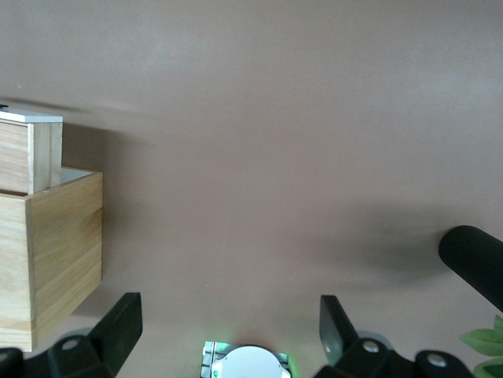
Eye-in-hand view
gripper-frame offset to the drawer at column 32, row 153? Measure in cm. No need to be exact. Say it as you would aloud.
Thirty centimetres left; eight centimetres up; twenty-eight centimetres forward
